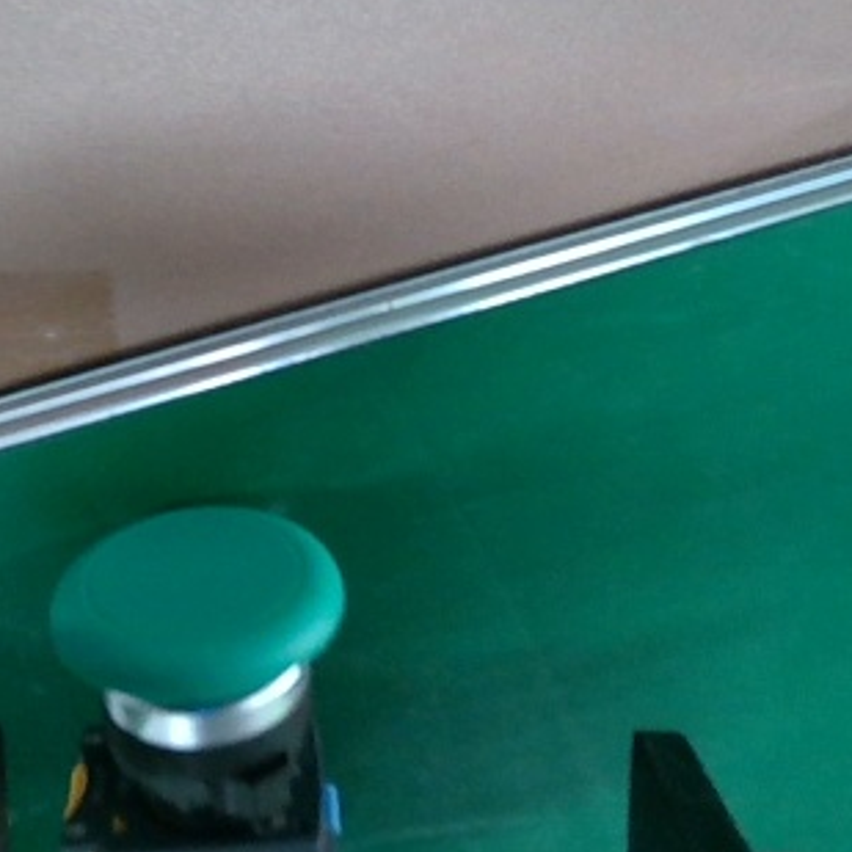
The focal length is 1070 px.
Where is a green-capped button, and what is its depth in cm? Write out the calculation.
Location: (199, 613)
Edge pixels: (56, 652), (338, 568)
Size in the image = √((338 − 56)² + (652 − 568)²) = 294 px
Real size ≈ 3.9 cm
Distance from the camera = focal length × real size ÷ size in the image = 1070 × 3.9 ÷ 294 = 14.2 cm
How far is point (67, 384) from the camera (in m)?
0.17
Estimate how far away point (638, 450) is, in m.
0.17
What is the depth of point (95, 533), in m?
0.16
